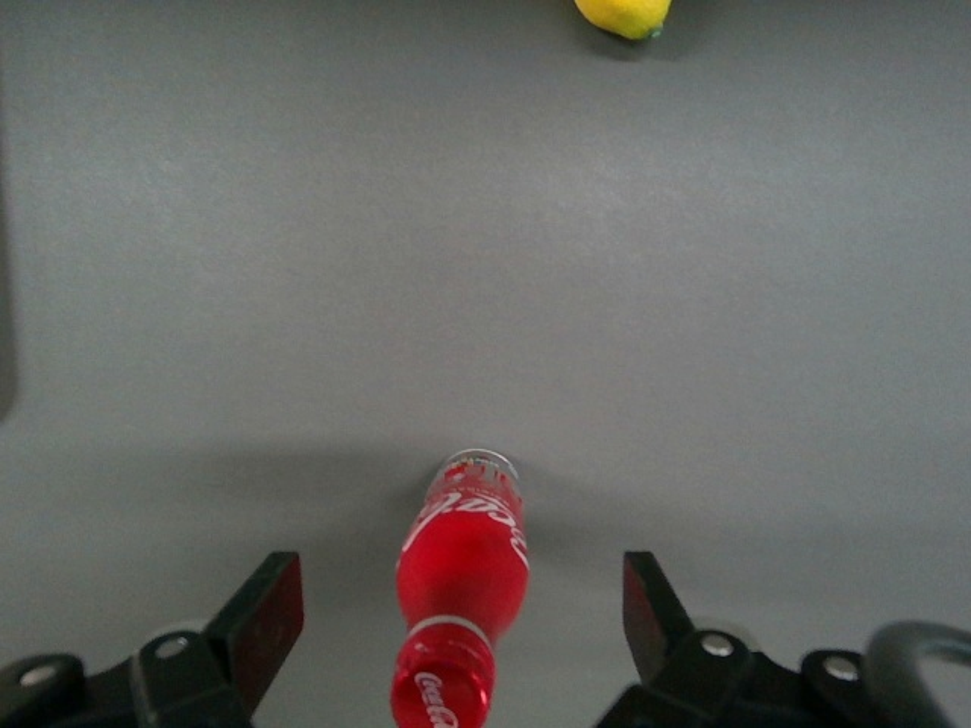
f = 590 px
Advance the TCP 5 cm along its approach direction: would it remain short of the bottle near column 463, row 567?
nope
